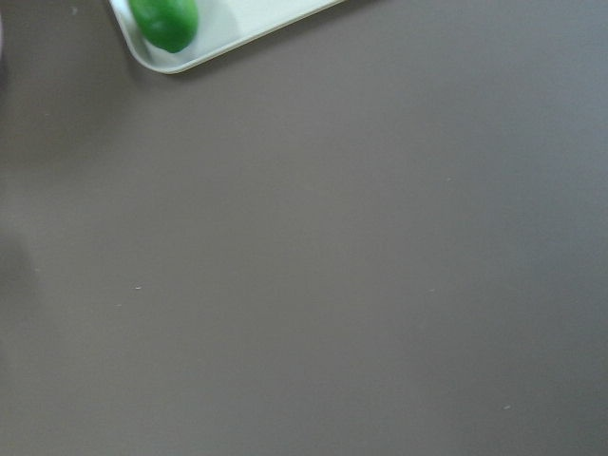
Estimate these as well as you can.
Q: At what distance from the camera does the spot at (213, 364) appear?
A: around 37.8 centimeters
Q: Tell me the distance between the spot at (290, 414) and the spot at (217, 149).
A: around 23.5 centimeters
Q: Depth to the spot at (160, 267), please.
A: around 38.4 centimeters
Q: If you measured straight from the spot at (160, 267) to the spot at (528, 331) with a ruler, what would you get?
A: around 31.4 centimeters
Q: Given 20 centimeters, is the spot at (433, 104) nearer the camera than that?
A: no
